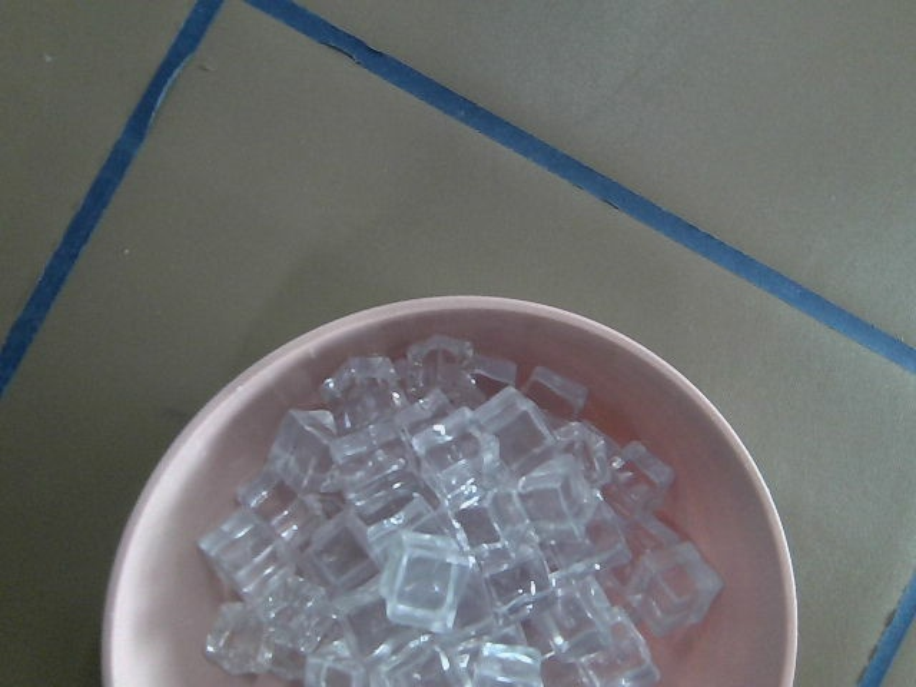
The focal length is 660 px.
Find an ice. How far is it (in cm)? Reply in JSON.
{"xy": [673, 587], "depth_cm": 23.4}
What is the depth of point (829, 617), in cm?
30.8
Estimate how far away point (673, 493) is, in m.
0.247
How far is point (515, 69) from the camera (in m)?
0.291
